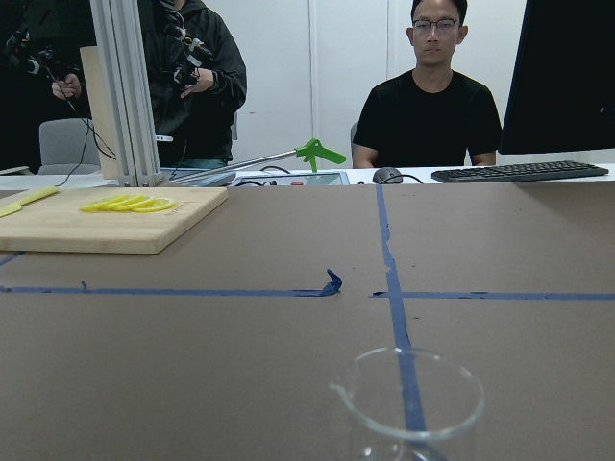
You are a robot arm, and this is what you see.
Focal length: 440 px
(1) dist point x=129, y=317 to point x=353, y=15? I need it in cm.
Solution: approx 241 centimetres
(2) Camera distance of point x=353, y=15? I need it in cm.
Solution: Maybe 239 centimetres.
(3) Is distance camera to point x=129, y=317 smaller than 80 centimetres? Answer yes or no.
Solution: yes
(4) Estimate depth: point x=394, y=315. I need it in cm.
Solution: It's about 33 centimetres away.
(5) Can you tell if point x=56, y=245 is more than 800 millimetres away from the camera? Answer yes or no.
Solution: no
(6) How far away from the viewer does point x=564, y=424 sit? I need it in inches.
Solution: Depth: 9 inches.
